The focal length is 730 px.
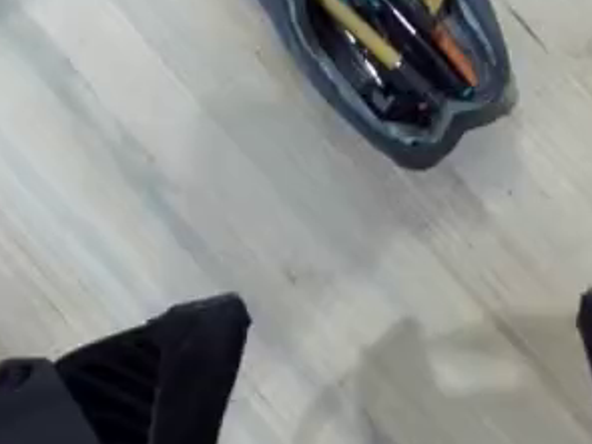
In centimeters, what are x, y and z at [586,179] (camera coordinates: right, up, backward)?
(17.3, 2.6, -42.1)

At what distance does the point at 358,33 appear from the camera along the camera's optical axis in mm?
417

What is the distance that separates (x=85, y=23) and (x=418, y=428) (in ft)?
1.093

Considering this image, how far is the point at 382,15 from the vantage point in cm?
41.9

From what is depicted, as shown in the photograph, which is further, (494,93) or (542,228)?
(542,228)

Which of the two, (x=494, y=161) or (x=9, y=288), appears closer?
(x=494, y=161)

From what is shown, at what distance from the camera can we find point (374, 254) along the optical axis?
448 millimetres

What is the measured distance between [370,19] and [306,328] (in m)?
0.187

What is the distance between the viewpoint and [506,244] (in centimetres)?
43.0

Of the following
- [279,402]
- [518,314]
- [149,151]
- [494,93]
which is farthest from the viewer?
[149,151]

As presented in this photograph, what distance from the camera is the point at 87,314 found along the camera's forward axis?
1.604 ft

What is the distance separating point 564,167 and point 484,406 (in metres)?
0.152

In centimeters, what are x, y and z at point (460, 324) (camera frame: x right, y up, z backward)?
(9.9, -6.2, -43.2)

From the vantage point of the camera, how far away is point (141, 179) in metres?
0.488

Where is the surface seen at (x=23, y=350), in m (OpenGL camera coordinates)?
(-0.172, -0.083, -0.498)

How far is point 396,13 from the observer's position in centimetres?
41.5

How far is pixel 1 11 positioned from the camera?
51.9 centimetres

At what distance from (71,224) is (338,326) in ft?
0.604

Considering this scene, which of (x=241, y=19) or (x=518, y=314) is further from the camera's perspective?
(x=241, y=19)

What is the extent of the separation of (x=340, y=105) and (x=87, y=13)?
8.18 inches

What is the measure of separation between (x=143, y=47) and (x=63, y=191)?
106 millimetres

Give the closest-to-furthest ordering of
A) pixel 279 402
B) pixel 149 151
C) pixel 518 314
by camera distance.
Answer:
pixel 518 314
pixel 279 402
pixel 149 151

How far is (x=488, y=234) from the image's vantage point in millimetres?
433
